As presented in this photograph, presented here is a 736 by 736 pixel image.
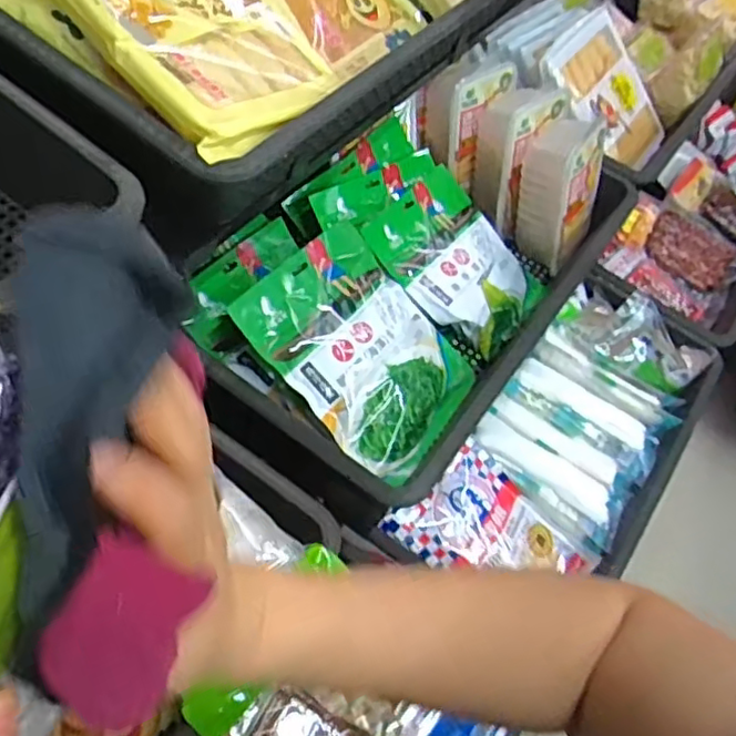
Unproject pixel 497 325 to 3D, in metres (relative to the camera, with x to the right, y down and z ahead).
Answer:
(0.155, -0.051, 0.845)

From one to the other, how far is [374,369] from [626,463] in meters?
0.483

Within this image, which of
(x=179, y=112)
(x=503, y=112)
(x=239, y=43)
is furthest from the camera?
(x=503, y=112)

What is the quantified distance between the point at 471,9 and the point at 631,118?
411 millimetres

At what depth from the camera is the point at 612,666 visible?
0.340 m

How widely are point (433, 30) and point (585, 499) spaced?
621 mm

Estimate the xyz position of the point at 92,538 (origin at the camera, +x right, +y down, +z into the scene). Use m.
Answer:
(-0.077, 0.047, 0.196)

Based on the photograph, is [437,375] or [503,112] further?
[503,112]

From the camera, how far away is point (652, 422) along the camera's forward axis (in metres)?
1.030

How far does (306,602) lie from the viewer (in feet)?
1.044

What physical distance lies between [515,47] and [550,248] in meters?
0.303

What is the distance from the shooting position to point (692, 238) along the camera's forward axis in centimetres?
129.4

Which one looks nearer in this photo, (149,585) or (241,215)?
(149,585)

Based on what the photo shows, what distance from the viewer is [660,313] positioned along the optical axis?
1078mm

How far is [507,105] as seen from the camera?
83.0 cm

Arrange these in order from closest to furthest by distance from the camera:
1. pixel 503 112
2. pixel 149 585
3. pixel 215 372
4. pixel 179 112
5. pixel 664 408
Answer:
pixel 149 585
pixel 179 112
pixel 215 372
pixel 503 112
pixel 664 408

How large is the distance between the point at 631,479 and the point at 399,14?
66.1 centimetres

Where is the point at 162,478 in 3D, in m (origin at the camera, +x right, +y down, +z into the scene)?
(-0.063, 0.034, 0.217)

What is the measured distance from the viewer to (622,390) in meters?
1.032

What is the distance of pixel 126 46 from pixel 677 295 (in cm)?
104.4

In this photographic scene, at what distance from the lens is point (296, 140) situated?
53.9 centimetres

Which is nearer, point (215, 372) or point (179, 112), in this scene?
point (179, 112)

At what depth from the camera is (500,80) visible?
872 mm
